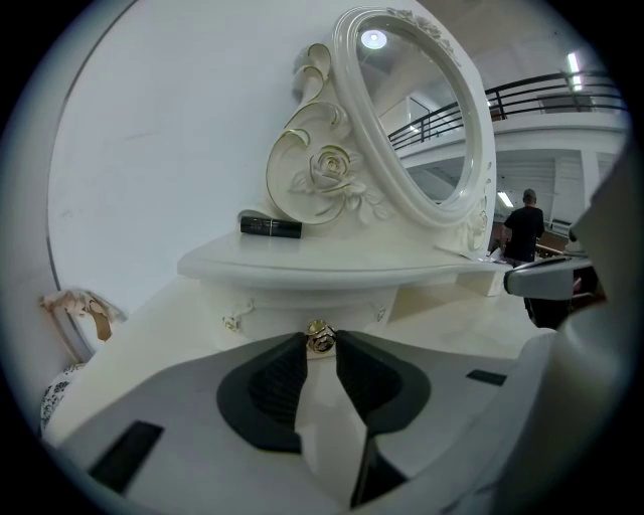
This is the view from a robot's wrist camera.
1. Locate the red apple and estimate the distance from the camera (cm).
Red apple not visible
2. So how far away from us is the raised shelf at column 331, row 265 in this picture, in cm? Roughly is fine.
10
